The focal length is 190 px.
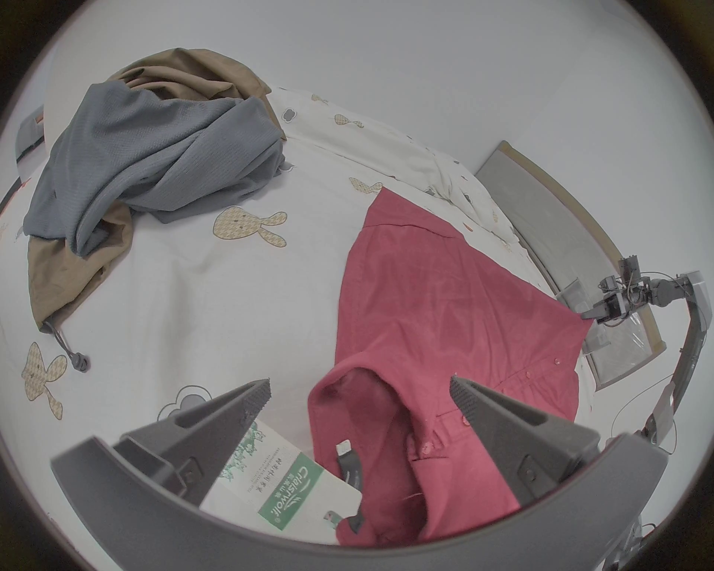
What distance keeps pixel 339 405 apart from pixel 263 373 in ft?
0.189

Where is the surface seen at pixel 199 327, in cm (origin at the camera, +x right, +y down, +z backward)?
(-11.3, 2.9, -11.2)

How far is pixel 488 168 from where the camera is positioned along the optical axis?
1.018 meters

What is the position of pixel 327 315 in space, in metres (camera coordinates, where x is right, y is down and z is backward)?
(-0.025, 0.025, -0.167)

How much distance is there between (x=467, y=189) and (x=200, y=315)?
2.473ft

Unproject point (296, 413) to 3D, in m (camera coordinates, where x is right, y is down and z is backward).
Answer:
(-0.041, 0.087, -0.113)

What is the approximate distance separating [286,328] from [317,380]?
0.153 ft

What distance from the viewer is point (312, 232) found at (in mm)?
217

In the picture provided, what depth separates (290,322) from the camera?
14.9cm

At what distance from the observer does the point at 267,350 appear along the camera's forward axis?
0.422 ft

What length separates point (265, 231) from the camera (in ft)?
0.618

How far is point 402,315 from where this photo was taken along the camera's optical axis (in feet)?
0.594

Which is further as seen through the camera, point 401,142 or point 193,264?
point 401,142

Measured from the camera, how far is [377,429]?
11.9cm

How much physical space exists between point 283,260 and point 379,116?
3.065 ft

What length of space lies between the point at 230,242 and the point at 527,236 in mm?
1355

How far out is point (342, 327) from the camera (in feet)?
0.535

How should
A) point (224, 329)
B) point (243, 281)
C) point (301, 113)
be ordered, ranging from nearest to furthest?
1. point (224, 329)
2. point (243, 281)
3. point (301, 113)

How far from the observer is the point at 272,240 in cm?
18.6

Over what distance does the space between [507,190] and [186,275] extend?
1.498 meters

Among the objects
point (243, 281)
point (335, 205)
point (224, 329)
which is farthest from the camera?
point (335, 205)

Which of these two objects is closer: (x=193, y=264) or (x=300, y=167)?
(x=193, y=264)
